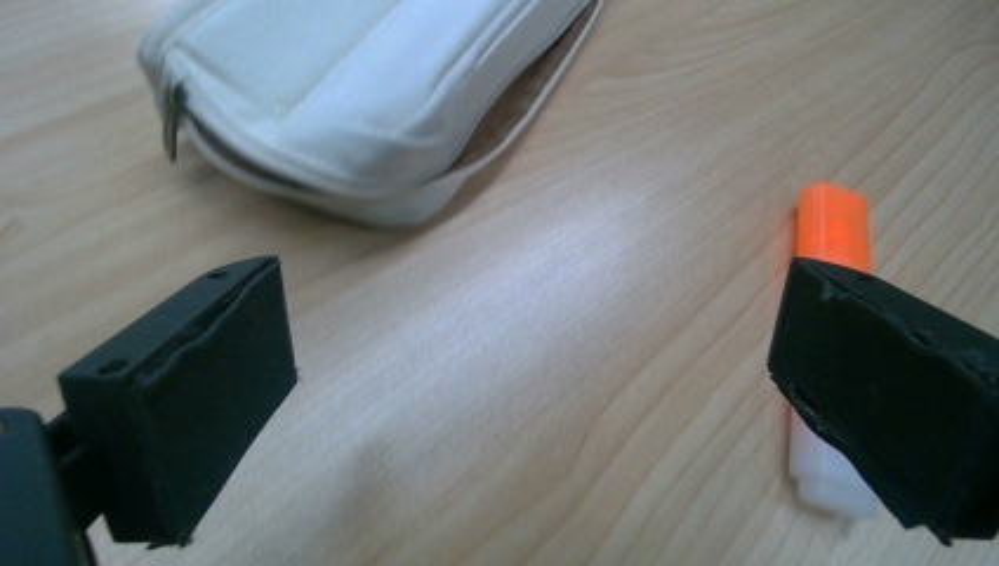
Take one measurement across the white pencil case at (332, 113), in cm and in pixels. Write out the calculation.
True size ≈ 13.5 cm
Endpoints: (161, 113), (533, 113)
Size in the image = 533 - 161 = 372 px
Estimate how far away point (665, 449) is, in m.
0.161
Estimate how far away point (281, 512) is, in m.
0.140
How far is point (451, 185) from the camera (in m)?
0.190
